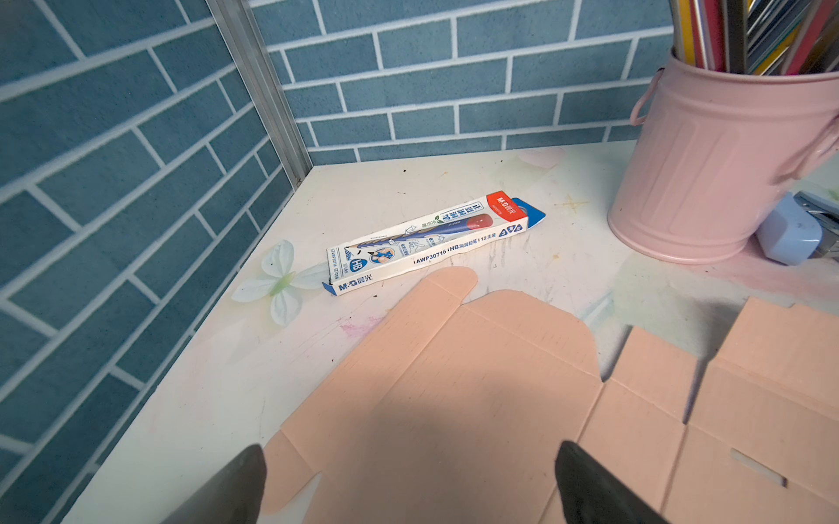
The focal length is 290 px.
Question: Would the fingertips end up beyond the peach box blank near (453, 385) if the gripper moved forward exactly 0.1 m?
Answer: yes

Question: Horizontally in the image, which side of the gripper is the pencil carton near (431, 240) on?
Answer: right

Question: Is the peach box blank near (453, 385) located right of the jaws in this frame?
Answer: yes

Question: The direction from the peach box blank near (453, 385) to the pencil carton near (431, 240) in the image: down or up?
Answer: up

